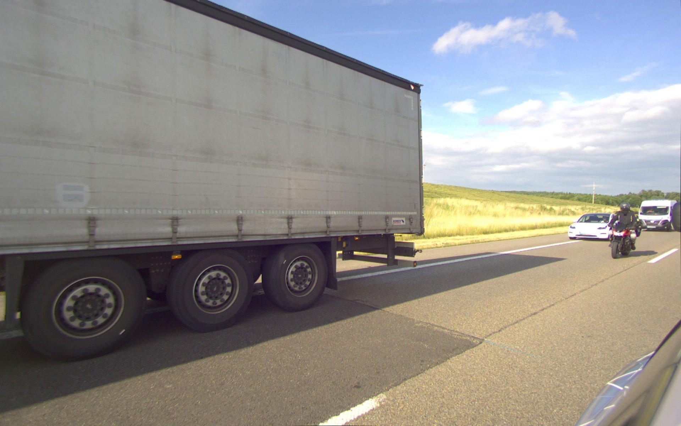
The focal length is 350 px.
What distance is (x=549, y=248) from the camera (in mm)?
13981

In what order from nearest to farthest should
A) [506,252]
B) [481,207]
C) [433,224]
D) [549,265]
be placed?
[549,265] < [506,252] < [433,224] < [481,207]

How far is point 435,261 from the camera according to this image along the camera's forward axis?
10461mm

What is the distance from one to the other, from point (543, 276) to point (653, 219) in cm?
2857

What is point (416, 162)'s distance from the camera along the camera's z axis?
276 inches

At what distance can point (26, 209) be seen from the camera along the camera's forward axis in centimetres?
316

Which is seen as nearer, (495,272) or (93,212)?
(93,212)

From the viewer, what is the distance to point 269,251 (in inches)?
208

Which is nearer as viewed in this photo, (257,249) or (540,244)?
(257,249)

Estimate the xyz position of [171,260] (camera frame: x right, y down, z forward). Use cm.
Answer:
(-197, 60, 422)

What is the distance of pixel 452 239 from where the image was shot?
18.8 m

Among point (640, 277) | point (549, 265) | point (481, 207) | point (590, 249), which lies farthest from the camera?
point (481, 207)

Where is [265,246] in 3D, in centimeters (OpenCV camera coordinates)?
(-105, 54, 522)

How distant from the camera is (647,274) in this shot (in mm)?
8247

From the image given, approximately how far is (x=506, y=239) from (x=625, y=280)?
11.2 m

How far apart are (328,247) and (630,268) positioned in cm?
859

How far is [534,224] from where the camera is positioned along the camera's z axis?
29425 mm

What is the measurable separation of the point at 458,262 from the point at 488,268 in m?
1.34

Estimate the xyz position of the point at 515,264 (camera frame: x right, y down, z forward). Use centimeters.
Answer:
(495, 147, 970)

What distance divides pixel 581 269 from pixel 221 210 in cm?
886

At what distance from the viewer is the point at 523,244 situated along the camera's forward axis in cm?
1590

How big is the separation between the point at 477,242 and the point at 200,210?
612 inches

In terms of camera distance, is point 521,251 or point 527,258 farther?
point 521,251
